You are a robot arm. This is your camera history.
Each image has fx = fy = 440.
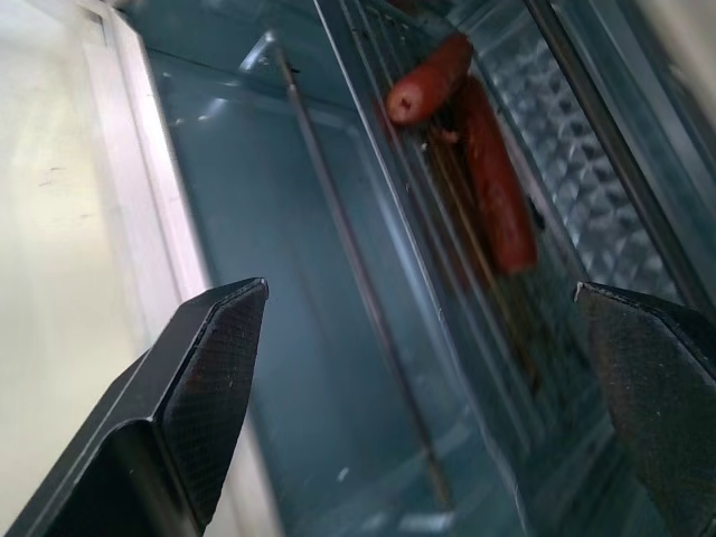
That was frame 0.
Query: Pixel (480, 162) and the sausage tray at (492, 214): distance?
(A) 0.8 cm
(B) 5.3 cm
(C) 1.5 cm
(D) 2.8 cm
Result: (D)
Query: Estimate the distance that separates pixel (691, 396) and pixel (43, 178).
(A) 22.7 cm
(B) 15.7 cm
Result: (A)
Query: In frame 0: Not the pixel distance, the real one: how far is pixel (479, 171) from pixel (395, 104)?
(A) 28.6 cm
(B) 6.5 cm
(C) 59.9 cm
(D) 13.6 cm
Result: (B)
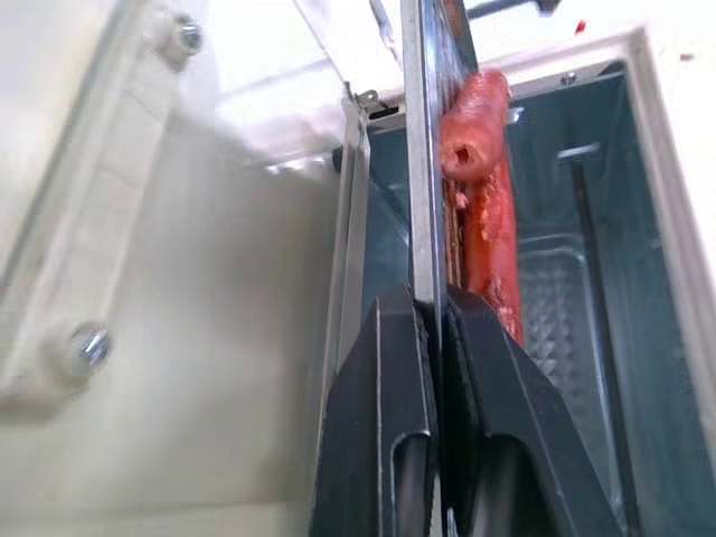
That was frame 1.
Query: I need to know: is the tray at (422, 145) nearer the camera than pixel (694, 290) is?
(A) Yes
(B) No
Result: (A)
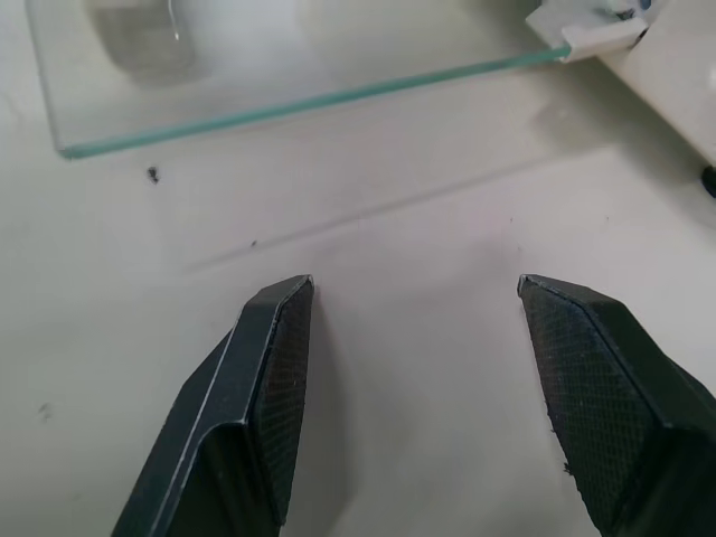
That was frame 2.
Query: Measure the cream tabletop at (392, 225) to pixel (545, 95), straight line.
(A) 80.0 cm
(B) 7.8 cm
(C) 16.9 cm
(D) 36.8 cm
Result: (B)
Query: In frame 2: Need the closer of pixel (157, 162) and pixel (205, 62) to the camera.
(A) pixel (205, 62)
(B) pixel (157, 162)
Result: (B)
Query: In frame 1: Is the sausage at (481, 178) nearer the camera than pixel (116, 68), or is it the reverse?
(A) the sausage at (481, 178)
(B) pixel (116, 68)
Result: (A)
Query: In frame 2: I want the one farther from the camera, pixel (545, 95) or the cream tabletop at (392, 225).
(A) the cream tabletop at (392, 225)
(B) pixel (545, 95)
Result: (B)
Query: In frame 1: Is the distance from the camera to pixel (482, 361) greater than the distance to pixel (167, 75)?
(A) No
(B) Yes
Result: (A)
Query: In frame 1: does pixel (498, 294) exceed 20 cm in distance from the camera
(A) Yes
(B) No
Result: (B)
